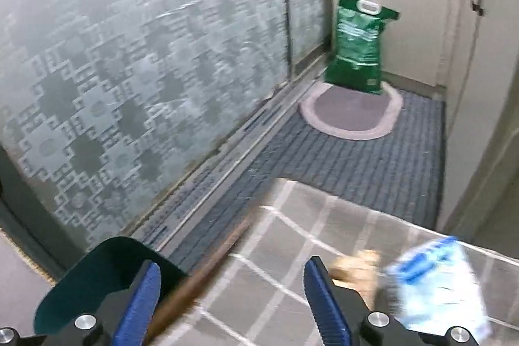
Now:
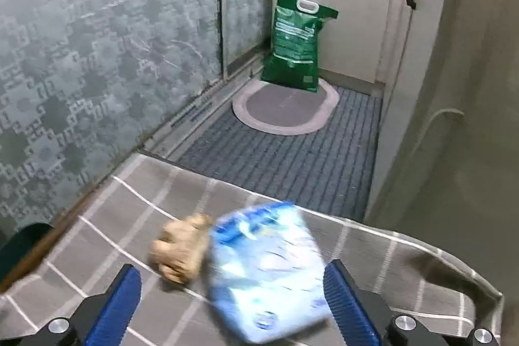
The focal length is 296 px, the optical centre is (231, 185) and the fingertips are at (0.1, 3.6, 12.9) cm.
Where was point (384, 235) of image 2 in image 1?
out of view
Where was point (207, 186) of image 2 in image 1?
[368, 218]
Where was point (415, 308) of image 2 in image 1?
out of view
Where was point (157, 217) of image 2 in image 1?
[319, 252]
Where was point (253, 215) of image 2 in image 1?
[428, 252]
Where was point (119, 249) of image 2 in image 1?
[283, 289]
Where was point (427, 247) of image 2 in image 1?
out of view
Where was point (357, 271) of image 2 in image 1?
[499, 298]
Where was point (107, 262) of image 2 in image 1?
[271, 304]
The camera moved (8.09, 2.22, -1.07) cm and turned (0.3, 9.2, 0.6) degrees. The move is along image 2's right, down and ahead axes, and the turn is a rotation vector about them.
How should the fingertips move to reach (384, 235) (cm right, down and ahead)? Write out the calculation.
In image 1: out of view, so can't triangulate
Depth ≈ 15.9 cm
Right of the camera ≈ 9.2 cm
Down from the camera ≈ 3.0 cm
From the fingertips = (right, down, depth) − fingertips = (9.2, 3.0, 15.9) − (0.1, 3.6, 12.9) = (9.1, -0.6, 3.0) cm
Between the fingers? no
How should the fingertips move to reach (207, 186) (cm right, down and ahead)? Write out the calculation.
In image 1: (368, 218)
Lens distortion: too large to triangulate
Depth ≈ 21.0 cm
Right of the camera = (x − centre x) × depth ÷ focal length = (207 − 231) × 21.0 ÷ 296 = -1.7 cm
Down from the camera = (y − centre y) × depth ÷ focal length = (186 − 185) × 21.0 ÷ 296 = 0.1 cm
From the fingertips = (right, down, depth) − fingertips = (-1.7, 0.1, 21.0) − (0.1, 3.6, 12.9) = (-1.8, -3.5, 8.1) cm
Between the fingers? no
